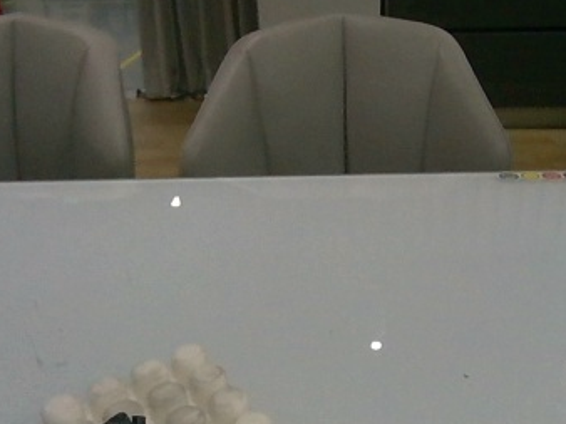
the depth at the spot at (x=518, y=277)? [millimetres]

648

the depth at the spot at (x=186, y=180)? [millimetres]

934

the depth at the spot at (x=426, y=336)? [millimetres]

568

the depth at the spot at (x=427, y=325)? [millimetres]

582

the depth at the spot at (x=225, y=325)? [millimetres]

600

